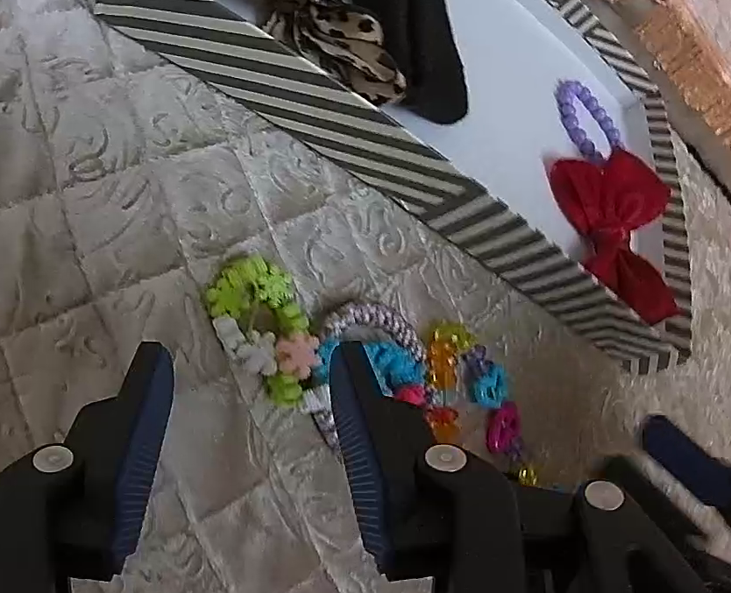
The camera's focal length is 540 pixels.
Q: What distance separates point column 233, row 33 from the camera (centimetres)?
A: It's roughly 15.0 cm from the lens.
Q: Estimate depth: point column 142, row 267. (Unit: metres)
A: 0.148 m or so.
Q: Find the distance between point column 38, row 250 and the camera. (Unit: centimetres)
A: It's roughly 13.1 cm from the lens.
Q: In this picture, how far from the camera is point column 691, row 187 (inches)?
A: About 17.1 in from the camera.
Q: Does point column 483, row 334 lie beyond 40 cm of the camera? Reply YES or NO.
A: NO
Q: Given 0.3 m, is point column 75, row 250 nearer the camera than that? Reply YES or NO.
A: YES
